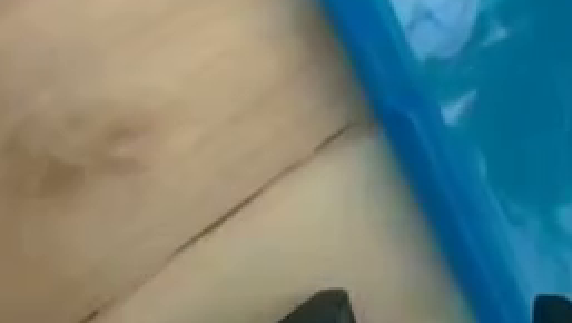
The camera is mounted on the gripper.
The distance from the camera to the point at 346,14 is 10.2 cm.
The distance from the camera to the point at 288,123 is 9.8 cm.
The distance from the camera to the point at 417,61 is 10.7 cm.
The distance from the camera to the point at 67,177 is 8.6 cm.
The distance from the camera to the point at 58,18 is 8.7 cm.
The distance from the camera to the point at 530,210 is 11.6 cm.
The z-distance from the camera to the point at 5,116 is 8.5 cm.
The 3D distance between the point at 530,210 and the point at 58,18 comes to 7.7 cm.
